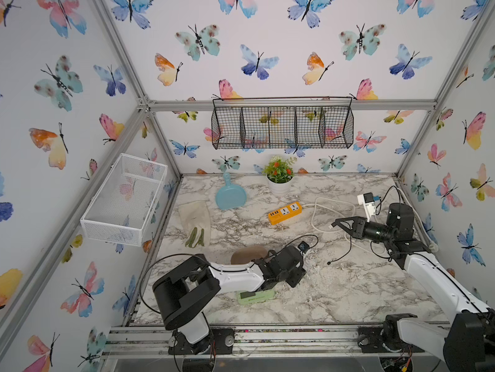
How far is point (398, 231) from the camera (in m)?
0.64
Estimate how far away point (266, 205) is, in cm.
111.4
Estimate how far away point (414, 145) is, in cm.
110.1
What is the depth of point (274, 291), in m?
0.85
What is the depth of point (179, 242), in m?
0.98
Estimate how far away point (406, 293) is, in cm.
85.4
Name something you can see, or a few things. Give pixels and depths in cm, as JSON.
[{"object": "blue plastic dustpan", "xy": [229, 196], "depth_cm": 113.1}, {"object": "potted plant white pot", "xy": [278, 189], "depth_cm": 110.3}, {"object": "beige cloth glove", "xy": [193, 214], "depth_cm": 106.4}]
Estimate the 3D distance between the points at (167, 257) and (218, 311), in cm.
43.9
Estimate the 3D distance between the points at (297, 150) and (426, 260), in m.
0.77
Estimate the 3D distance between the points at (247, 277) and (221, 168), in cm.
79.7
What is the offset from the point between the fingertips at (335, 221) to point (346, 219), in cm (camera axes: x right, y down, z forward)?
2.9, -0.8, -2.6
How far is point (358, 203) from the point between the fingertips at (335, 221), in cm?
9.6
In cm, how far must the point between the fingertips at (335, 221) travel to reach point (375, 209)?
13.1
